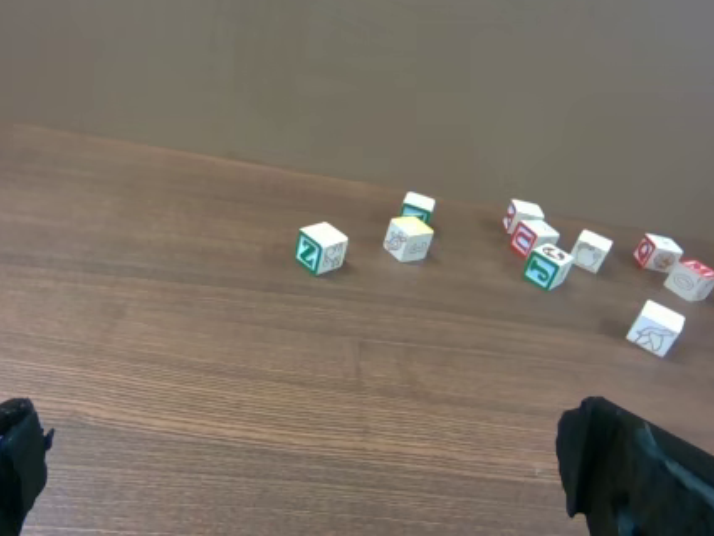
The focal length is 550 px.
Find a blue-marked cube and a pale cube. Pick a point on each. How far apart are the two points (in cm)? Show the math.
Blue-marked cube: pixel (321, 241), depth ≈ 44.5 cm
Pale cube: pixel (654, 333), depth ≈ 44.4 cm
Difference across the image ≈ 28.3 cm
Depth difference = 44.5 − 44.4 = 0.1 cm
Distance = √(difference across the image² + depth difference²) = √(28.3² + 0.1²) = 28.3 cm
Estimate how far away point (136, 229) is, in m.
0.461
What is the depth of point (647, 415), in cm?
38.2
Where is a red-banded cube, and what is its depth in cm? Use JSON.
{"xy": [691, 281], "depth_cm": 53.9}
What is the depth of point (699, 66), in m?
0.575
